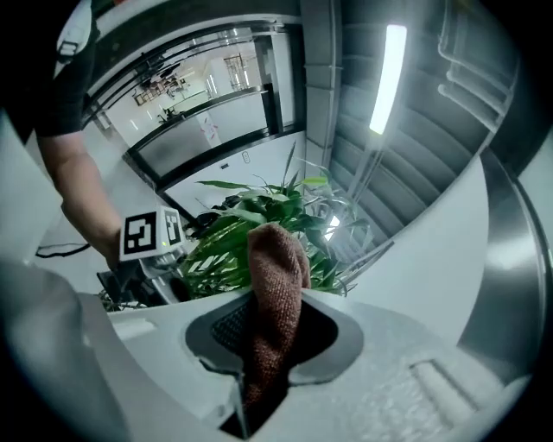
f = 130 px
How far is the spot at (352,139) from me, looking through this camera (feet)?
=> 5.9 feet.
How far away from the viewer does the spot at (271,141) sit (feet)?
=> 8.0 feet.
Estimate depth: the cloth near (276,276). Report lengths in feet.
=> 0.3 feet.
